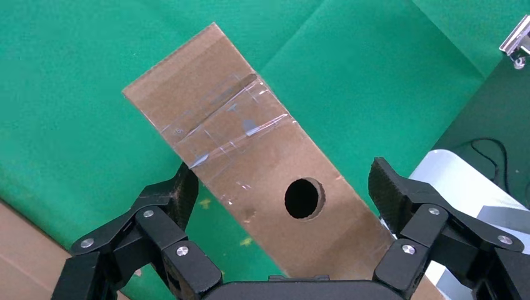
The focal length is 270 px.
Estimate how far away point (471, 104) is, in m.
0.43
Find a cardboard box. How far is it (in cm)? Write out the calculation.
Pixel: (219, 117)
Endpoints: (223, 204), (306, 134)
Apparent size = √((306 - 223)² + (204 - 134)²) = 109 px
Physical size ≈ 5.3 cm
Distance = focal length × physical size / apparent size = 270 × 5.3 / 109 = 13.1 cm
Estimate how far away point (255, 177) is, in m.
0.13
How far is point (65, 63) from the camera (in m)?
0.32
